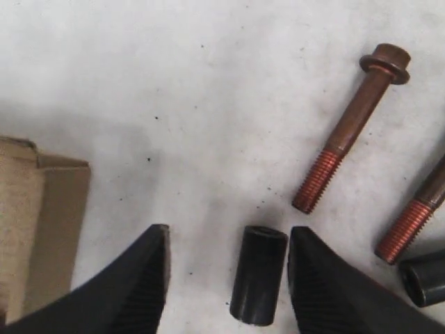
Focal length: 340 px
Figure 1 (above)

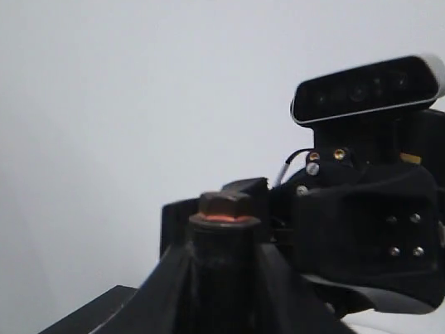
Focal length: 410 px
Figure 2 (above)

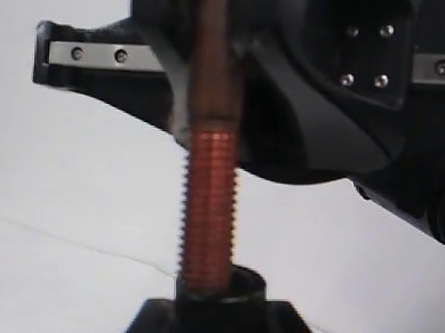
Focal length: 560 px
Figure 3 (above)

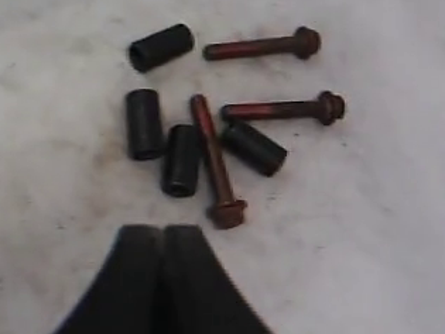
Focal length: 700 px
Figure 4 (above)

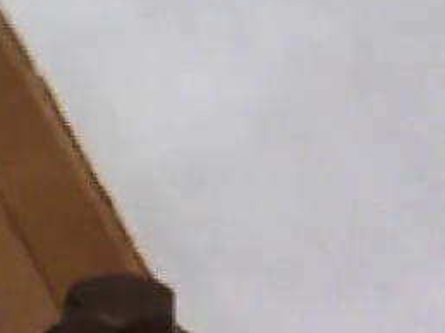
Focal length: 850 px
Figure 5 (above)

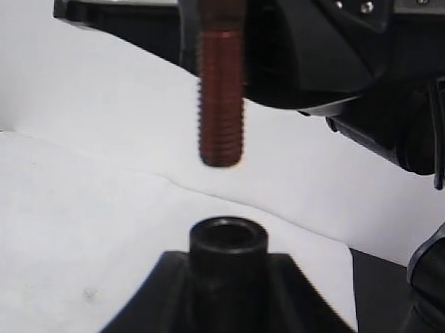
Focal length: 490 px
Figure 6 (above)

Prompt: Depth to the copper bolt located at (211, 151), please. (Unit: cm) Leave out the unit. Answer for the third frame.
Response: 9.4

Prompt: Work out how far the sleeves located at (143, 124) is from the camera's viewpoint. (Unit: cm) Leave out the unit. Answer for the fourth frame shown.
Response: 34.6

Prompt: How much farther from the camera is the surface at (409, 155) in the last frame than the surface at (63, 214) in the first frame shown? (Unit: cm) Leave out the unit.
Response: 11.0

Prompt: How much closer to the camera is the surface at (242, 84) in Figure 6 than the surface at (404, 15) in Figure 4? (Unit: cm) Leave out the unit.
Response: 39.1

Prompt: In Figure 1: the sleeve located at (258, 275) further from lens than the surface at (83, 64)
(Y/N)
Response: N

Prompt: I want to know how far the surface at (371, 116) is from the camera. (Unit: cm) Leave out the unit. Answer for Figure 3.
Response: 12.9

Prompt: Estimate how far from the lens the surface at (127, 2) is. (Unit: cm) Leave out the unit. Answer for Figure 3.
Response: 64.3

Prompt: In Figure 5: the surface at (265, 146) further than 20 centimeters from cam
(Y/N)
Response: Y

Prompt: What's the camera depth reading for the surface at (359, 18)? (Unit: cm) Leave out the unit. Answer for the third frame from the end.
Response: 46.1

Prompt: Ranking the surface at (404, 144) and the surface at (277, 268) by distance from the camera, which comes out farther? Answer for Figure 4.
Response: surface at (404, 144)

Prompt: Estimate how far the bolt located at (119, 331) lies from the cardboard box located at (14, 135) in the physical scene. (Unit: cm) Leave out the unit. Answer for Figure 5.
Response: 15.2

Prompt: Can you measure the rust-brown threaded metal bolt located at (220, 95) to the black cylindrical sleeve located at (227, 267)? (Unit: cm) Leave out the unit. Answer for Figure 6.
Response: 3.5

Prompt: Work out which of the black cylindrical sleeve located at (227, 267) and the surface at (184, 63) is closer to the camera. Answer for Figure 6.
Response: black cylindrical sleeve located at (227, 267)

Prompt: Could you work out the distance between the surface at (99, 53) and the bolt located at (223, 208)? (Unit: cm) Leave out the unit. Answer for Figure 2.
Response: 72.4

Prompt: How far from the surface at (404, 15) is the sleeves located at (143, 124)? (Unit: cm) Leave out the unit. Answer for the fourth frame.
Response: 22.6

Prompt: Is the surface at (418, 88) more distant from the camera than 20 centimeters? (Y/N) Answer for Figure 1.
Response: N

